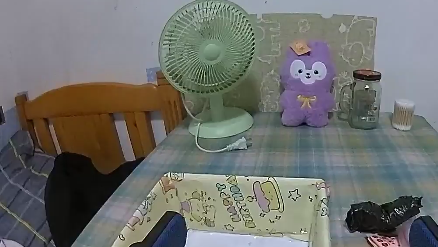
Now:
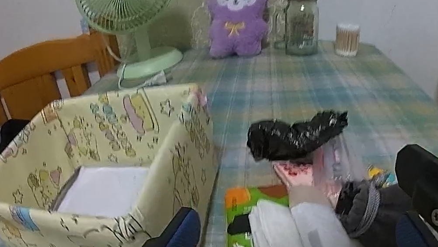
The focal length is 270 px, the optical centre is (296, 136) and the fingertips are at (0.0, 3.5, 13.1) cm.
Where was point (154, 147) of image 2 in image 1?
[275, 222]
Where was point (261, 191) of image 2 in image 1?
out of view
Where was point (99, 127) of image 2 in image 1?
[223, 202]
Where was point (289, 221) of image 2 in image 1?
out of view
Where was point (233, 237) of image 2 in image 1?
out of view
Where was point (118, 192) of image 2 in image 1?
out of view
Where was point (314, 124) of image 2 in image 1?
[398, 205]
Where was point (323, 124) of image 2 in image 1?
[405, 206]
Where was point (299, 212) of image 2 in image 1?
out of view
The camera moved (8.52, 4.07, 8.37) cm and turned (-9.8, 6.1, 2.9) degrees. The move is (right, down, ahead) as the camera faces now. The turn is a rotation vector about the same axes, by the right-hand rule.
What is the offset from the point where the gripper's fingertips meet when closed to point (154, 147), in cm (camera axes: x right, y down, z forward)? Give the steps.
In image 1: (275, 222)
Lens distortion: too large to triangulate
Depth ≈ 24.2 cm
Right of the camera ≈ -14.2 cm
Down from the camera ≈ 1.0 cm
Offset = (right, down, depth) − fingertips = (-14.2, 1.0, 24.2) − (0.0, 3.5, 13.1) = (-14.2, -2.5, 11.1) cm
Between the fingers? no
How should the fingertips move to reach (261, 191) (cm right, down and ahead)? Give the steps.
In image 1: out of view, so can't triangulate
Depth ≈ 22.2 cm
Right of the camera = (x − centre x) × depth / focal length = (261 − 296) × 22.2 / 270 = -2.9 cm
Down from the camera = (y − centre y) × depth / focal length = (191 − 136) × 22.2 / 270 = 4.5 cm
Offset = (right, down, depth) − fingertips = (-2.9, 4.5, 22.2) − (0.0, 3.5, 13.1) = (-2.9, 1.0, 9.1) cm
Between the fingers? no
